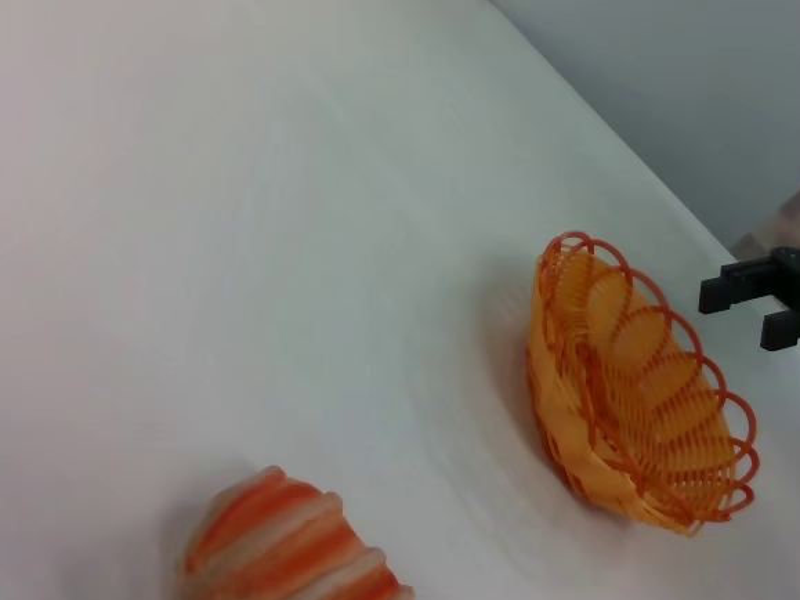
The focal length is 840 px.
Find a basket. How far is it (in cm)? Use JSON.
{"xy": [639, 389], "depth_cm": 45.6}
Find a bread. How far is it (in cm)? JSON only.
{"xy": [293, 563], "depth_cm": 22.4}
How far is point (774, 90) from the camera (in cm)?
77.9
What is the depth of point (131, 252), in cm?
31.4
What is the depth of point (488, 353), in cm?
42.3
